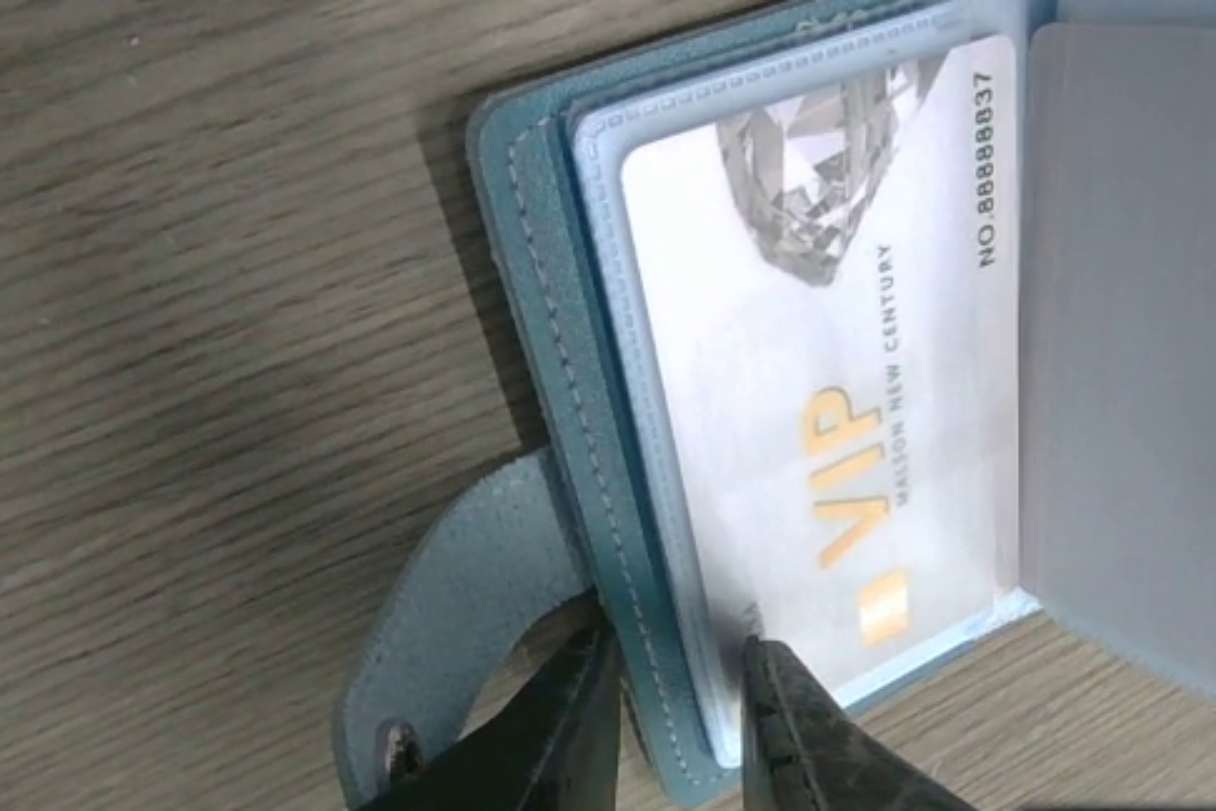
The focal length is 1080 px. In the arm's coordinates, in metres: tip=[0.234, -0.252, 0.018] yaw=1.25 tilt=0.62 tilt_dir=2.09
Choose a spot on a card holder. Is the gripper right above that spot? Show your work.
Card holder: pixel (594, 491)
Spot straight below the gripper: (669, 653)
Gap right in the image ≈ -0.011 m
Gap up in the image ≈ 0.027 m
Image right, in the arm's axes = (cos(yaw), sin(yaw)) = (cos(1.25), sin(1.25)) = (0.315, 0.949)
Image up, in the arm's axes = (-sin(yaw), cos(yaw)) = (-0.949, 0.315)
Move = gap right · image right + gap up · image up = -0.011 · (0.315, 0.949) + 0.027 · (-0.949, 0.315) = (-0.029, -0.002) m
Goal = tip + move = (0.234, -0.252) + (-0.029, -0.002) = (0.205, -0.254) m
Length of the move = √((-0.029)² + (-0.002)²) = 0.029 m
Lined up (within 0.02 m)? 0.029 ≥ 0.02, so no
